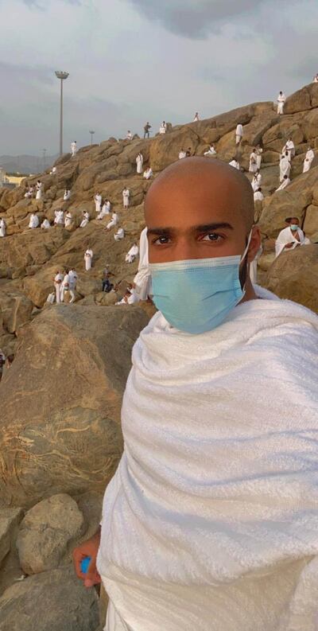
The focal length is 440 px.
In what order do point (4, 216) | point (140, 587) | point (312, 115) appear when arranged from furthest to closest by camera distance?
point (4, 216) → point (312, 115) → point (140, 587)

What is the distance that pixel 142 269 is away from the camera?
757 cm

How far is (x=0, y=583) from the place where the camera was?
2.40 metres

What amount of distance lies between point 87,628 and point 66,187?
3341 cm

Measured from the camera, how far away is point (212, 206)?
112 centimetres

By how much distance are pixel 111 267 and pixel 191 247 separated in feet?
72.1

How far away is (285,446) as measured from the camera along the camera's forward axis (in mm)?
935

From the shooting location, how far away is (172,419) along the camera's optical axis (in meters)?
1.13

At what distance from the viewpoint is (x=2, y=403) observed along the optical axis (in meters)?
3.05

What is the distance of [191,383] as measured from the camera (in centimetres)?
111

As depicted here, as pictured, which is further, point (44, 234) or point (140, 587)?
point (44, 234)

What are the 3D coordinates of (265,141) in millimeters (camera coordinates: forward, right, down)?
(26766, 6491, -10648)

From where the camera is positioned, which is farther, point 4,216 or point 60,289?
point 4,216

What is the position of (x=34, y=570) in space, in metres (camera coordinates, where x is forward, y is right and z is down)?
(2.43, -0.69, 1.41)

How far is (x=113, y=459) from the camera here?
2.82 m

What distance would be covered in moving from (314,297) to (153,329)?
160 inches

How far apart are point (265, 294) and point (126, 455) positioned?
2.21 feet

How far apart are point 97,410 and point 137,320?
101 cm

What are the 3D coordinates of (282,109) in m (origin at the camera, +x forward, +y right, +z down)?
(28.28, 7.99, -13.31)

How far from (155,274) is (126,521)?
2.20ft

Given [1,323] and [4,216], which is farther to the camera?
[4,216]

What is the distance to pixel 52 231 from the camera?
2658cm

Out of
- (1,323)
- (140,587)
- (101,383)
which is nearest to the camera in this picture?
(140,587)
